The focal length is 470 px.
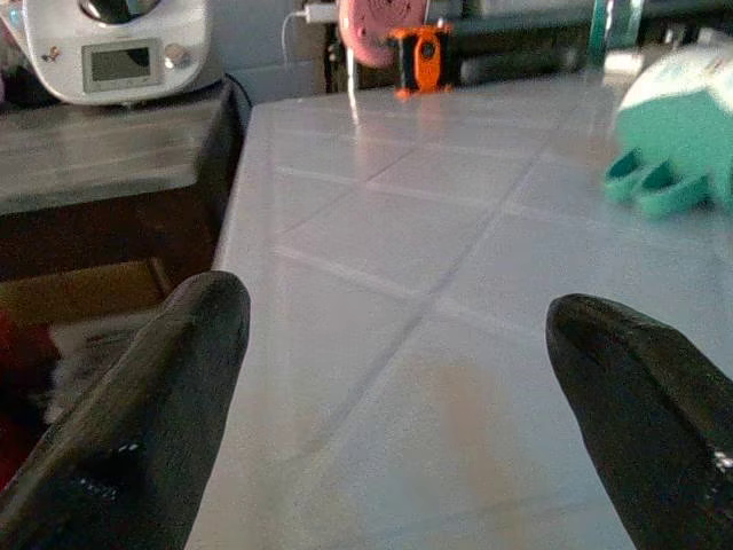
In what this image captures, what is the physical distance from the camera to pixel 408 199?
30.7 centimetres

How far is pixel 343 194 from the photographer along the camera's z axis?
32.7 centimetres

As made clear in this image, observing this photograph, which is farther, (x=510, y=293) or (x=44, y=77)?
(x=44, y=77)

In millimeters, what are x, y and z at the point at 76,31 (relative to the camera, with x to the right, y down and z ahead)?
(-461, -376, 720)

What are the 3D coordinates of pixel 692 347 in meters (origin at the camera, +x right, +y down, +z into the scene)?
(0.050, 0.012, 0.071)

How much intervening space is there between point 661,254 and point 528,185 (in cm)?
10.8

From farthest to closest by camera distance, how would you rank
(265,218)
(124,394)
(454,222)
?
(265,218)
(454,222)
(124,394)

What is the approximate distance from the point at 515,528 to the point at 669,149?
23.6 centimetres

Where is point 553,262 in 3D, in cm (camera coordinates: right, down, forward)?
(8.8, -0.4, 22.0)

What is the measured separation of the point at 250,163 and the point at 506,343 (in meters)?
0.322

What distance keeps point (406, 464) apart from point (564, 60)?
0.709 meters

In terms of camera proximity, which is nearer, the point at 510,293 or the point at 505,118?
the point at 510,293

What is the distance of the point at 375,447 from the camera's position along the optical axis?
13.7cm

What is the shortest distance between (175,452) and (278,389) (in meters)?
0.098

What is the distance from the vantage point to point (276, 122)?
570mm

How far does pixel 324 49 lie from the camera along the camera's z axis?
0.929 meters

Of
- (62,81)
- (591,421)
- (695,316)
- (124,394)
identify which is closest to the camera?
(124,394)

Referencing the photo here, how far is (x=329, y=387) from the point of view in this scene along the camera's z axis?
0.160 metres

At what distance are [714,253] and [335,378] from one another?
18.8 centimetres

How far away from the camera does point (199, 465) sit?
7.4 centimetres

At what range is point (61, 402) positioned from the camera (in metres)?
0.829

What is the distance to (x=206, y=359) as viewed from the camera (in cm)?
7.5

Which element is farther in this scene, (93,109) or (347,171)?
(93,109)
